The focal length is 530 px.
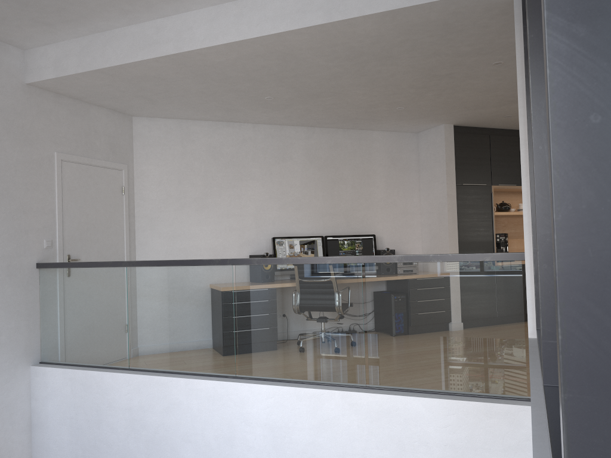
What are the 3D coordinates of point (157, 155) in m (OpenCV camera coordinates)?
(-1.71, -0.84, 6.09)

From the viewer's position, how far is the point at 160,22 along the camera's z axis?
4.15 m

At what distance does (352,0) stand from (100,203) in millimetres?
3370

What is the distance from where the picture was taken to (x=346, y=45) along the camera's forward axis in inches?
159

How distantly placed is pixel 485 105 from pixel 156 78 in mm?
3643

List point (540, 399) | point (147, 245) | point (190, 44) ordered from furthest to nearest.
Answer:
point (147, 245)
point (190, 44)
point (540, 399)

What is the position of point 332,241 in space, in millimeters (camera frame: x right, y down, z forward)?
(348, 164, 6782)

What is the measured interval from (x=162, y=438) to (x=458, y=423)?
2.26 metres

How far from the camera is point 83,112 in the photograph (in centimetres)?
533

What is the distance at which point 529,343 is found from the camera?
2935mm

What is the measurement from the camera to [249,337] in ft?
12.9

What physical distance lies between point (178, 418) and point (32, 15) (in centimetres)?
327

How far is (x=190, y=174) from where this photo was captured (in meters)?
6.23

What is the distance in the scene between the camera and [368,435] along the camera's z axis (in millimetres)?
3473

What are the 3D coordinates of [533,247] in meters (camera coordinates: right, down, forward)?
(1.32, 0.10, 3.05)

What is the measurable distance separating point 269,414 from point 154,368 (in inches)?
43.3

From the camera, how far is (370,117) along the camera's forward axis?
21.0 ft

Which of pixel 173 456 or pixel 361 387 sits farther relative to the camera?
pixel 173 456

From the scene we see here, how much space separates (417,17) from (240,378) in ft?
9.38

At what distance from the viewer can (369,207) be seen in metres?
7.13

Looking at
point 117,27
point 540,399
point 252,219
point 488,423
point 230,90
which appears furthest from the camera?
point 252,219

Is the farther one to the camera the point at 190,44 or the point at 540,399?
the point at 190,44
